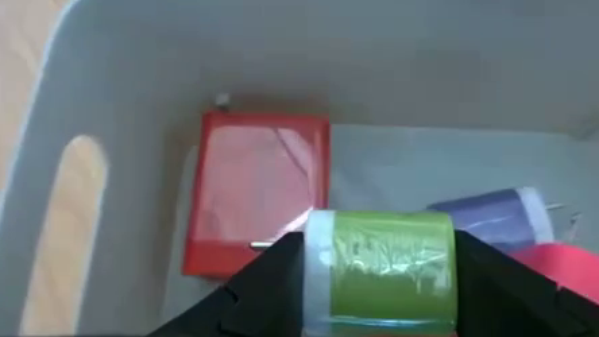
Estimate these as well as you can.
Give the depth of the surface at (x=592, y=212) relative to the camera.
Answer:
16.1 cm
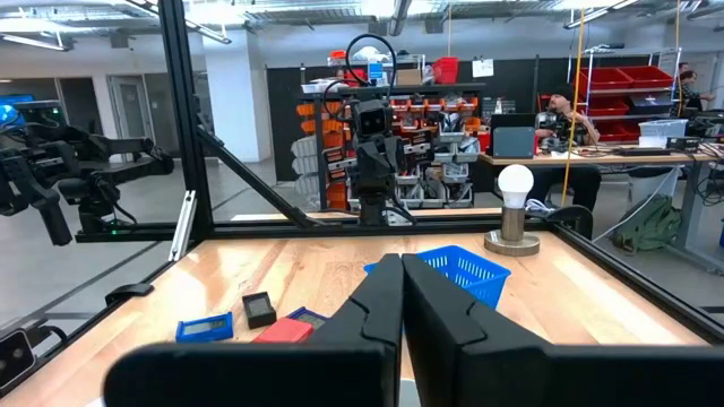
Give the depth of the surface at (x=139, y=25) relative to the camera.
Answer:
433.6 cm
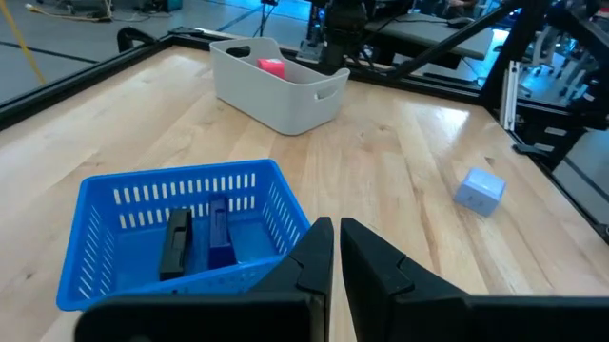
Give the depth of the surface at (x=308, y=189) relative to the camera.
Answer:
36.1 cm
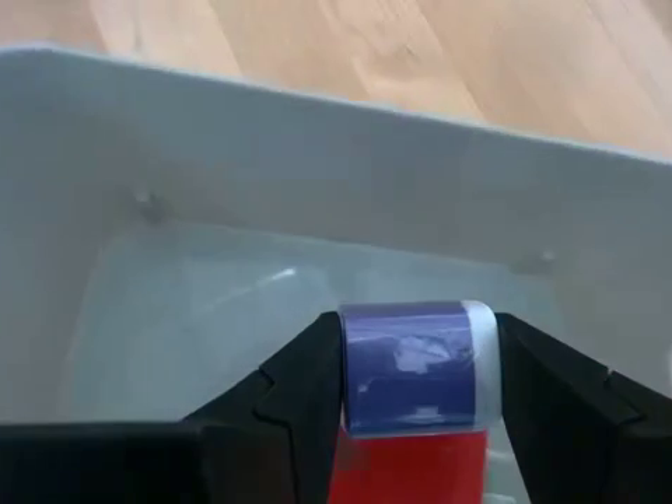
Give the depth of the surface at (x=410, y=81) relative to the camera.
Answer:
20.4 cm
